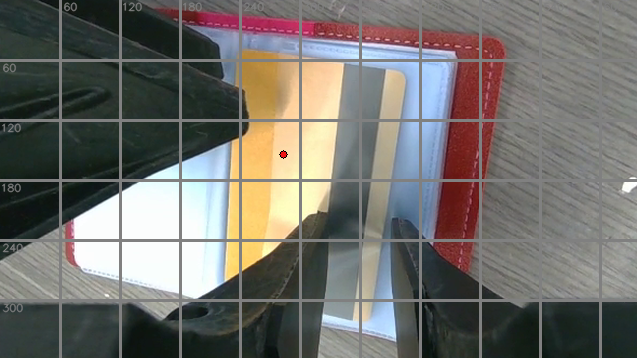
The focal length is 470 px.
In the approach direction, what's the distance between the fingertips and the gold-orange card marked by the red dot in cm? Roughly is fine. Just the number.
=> 2
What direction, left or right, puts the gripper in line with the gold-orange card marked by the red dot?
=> left
